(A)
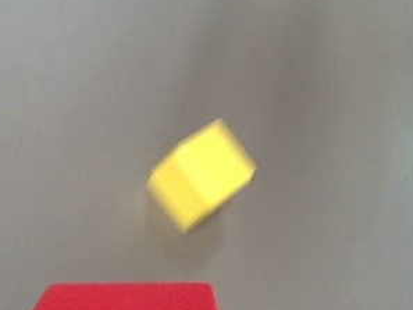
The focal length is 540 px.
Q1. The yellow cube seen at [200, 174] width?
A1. Approx. 5.5 cm

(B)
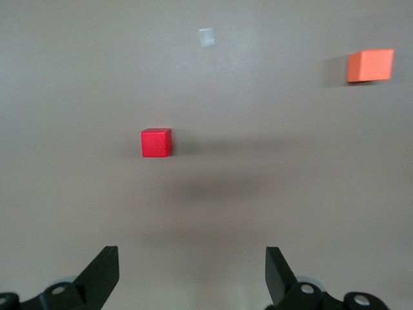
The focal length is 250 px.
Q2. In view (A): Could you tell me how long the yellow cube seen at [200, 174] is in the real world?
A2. Approx. 7.9 cm

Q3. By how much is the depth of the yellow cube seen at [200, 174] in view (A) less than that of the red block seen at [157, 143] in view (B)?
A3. 6.2 cm

